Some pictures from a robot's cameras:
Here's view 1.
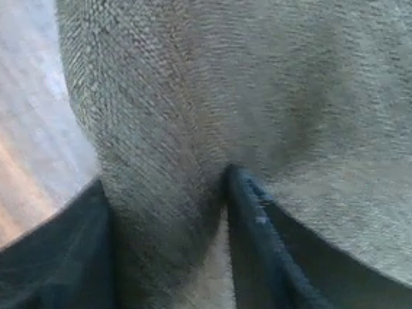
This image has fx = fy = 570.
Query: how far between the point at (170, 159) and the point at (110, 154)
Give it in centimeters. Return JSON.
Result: {"result_cm": 1.5}
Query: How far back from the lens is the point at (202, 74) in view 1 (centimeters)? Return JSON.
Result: {"result_cm": 13.9}
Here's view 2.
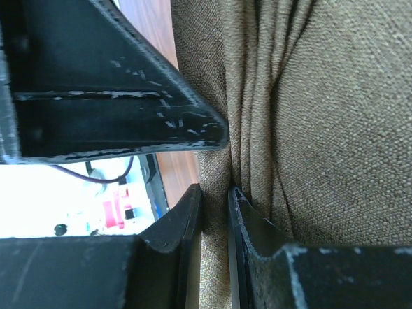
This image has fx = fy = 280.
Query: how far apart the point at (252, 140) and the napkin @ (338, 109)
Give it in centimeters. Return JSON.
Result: {"result_cm": 4.2}
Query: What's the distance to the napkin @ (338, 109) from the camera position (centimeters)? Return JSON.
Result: {"result_cm": 7.9}
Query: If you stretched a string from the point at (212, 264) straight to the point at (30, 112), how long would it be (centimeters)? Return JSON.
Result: {"result_cm": 10.3}
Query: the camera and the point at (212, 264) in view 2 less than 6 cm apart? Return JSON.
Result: {"result": false}
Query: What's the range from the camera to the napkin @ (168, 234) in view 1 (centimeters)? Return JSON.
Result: {"result_cm": 14.7}
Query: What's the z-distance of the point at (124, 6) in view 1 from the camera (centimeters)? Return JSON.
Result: {"result_cm": 12.5}
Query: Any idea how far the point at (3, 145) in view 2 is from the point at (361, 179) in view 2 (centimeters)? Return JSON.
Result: {"result_cm": 11.1}
